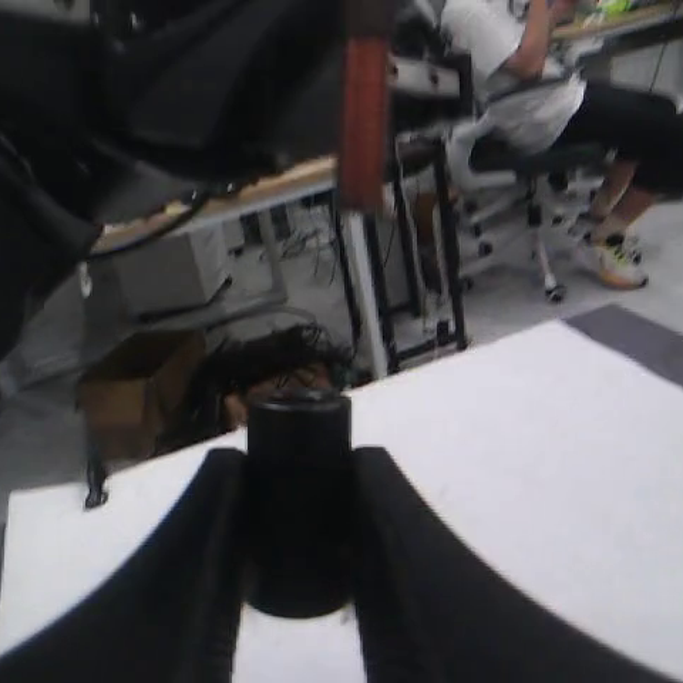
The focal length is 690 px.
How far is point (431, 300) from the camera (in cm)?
257.3
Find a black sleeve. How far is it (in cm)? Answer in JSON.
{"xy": [298, 527], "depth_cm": 10.6}
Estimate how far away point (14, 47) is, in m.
0.160
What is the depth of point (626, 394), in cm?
63.1
